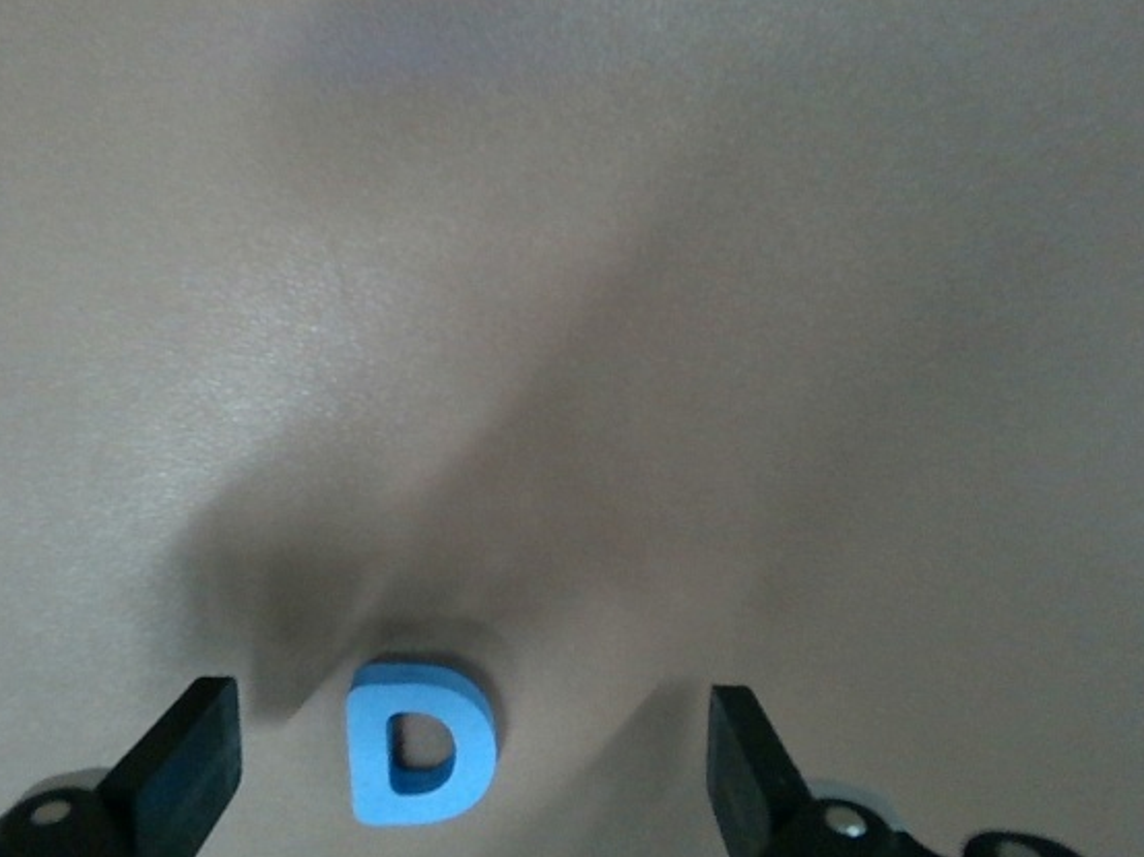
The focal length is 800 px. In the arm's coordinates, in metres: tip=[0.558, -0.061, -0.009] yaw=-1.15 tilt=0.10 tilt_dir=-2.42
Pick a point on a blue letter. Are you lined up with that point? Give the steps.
Blue letter: pixel (391, 794)
Where the gripper would land: (474, 722)
Gap right in the picture ≈ -0.016 m
Gap up in the picture ≈ -0.009 m
Picture right, in the arm's axes = (cos(yaw), sin(yaw)) = (cos(-1.15), sin(-1.15)) = (0.408, -0.913)
Picture up, in the arm's axes = (-sin(yaw), cos(yaw)) = (0.913, 0.408)
Move = gap right × picture right + gap up × picture up = -0.016 × (0.408, -0.913) + (-0.009) × (0.913, 0.408) = (-0.015, 0.011) m
Goal = tip + move = (0.558, -0.061) + (-0.015, 0.011) = (0.543, -0.050) m
Distance to move = √((-0.015)² + 0.011²) = 0.019 m
Lined up (within 0.02 m)? 0.019 < 0.02, so yes
